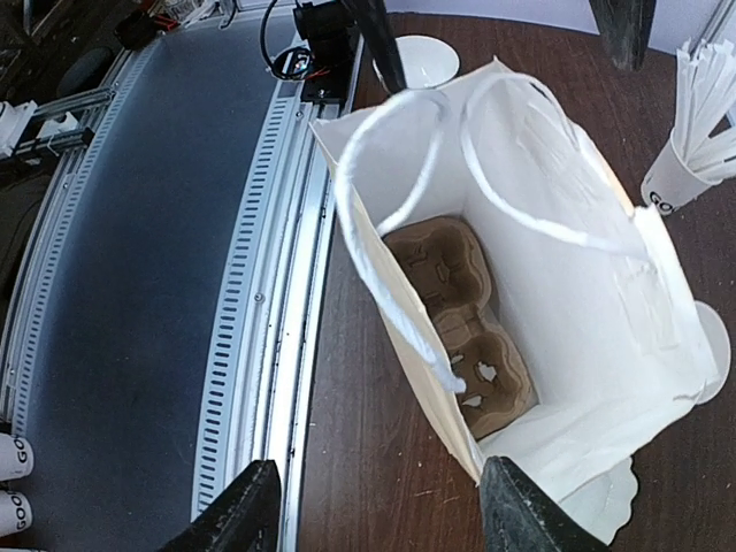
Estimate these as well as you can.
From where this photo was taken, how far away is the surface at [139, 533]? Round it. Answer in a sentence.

The estimated depth of the surface at [139, 533] from the camera is 0.35 m.

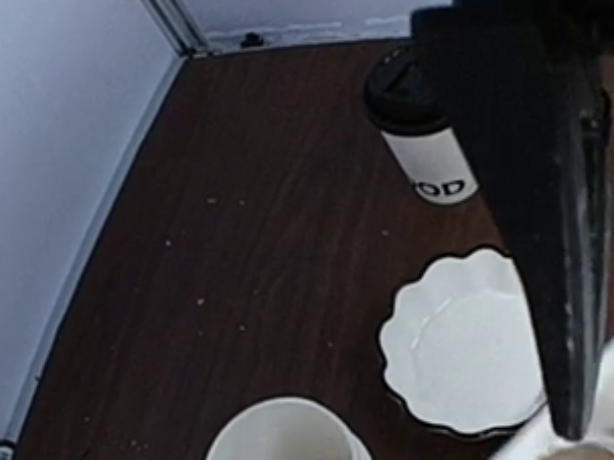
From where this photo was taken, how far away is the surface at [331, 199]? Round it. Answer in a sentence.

The estimated depth of the surface at [331, 199] from the camera is 0.61 m.

